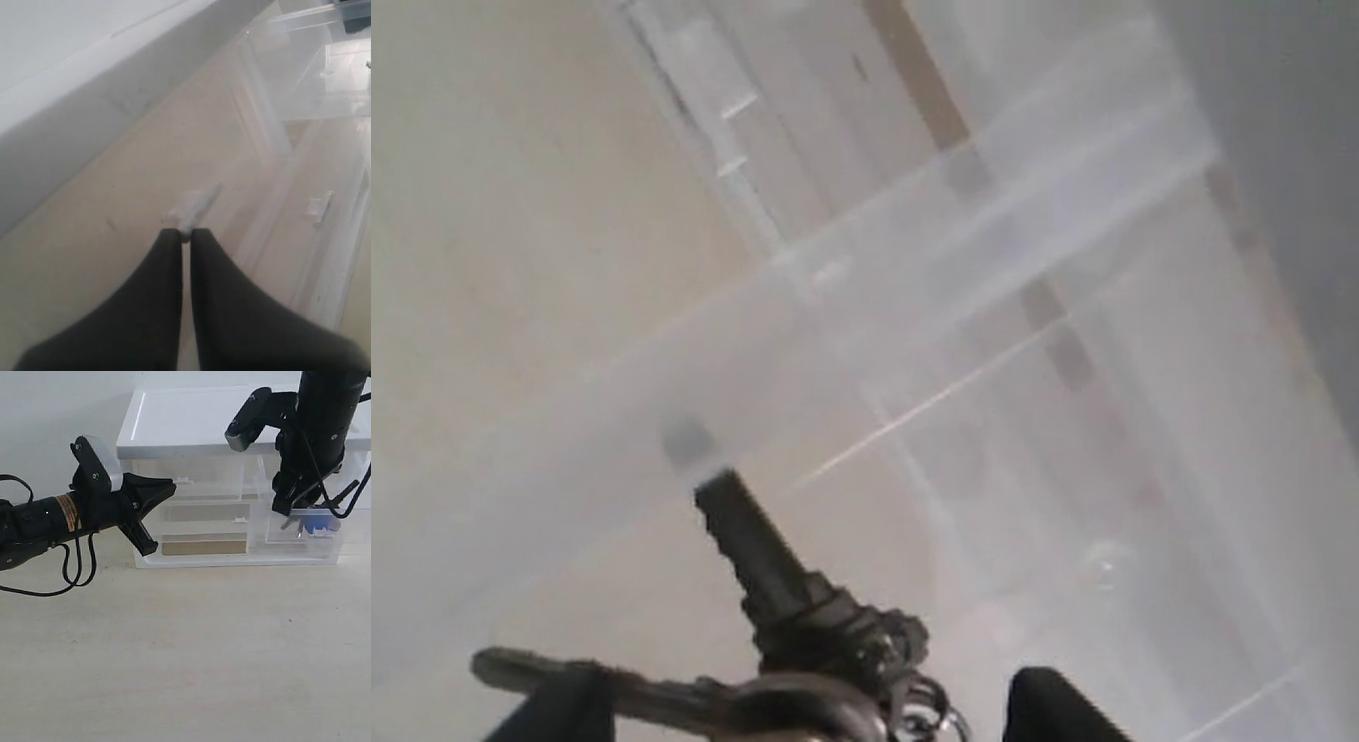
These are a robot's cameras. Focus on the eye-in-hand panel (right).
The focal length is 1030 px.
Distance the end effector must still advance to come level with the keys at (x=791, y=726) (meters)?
0.014 meters
